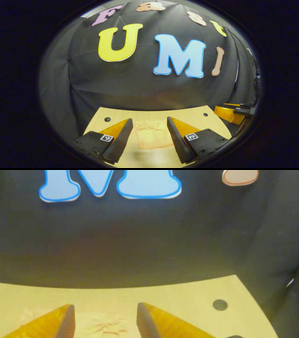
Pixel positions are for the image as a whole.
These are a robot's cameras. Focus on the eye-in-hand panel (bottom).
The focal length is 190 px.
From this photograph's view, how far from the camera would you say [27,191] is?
38.1 centimetres

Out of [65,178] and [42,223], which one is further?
[42,223]

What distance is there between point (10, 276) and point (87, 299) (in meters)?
0.303

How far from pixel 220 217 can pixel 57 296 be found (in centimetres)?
59.5

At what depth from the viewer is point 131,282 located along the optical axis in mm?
607

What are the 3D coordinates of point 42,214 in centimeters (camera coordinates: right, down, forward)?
(-28.5, -11.9, 42.3)

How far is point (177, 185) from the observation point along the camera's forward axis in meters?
0.425

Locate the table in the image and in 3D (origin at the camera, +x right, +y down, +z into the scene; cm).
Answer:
(103, 293), at (-15.2, 15.9, 60.5)

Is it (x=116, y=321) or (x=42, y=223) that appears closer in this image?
(x=42, y=223)

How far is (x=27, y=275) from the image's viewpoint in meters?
0.528

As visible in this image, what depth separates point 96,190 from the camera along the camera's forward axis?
40.9 cm

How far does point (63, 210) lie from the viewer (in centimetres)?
42.7

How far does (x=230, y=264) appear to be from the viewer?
2.105 feet

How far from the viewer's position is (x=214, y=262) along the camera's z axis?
61.7cm

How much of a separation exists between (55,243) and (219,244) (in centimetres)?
50.4

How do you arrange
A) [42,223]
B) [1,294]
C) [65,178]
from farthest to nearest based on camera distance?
[1,294] → [42,223] → [65,178]

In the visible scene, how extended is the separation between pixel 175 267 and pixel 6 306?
0.584 m

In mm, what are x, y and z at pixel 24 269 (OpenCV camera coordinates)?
(-409, 75, 513)
